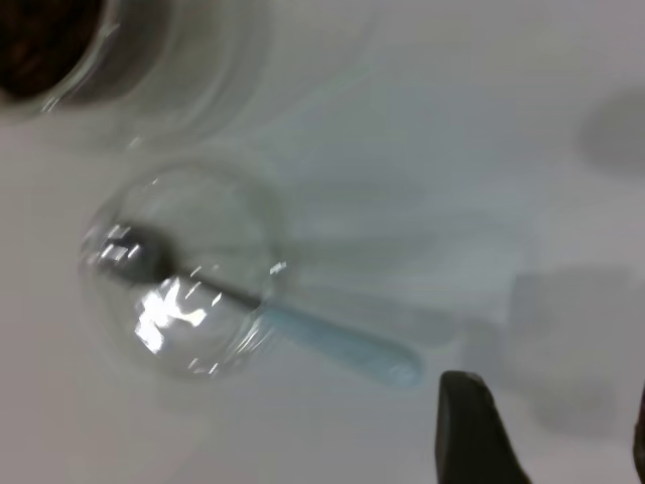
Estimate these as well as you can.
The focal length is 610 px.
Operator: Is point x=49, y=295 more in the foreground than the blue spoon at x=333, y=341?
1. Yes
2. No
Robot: 2
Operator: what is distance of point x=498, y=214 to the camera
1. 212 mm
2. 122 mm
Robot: 1
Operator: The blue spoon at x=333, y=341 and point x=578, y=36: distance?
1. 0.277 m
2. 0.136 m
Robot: 2
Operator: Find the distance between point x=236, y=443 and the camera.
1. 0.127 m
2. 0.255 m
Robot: 2
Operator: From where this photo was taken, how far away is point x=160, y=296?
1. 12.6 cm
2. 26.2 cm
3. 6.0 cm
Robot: 2
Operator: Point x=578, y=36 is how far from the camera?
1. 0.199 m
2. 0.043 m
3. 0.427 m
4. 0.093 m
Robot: 1
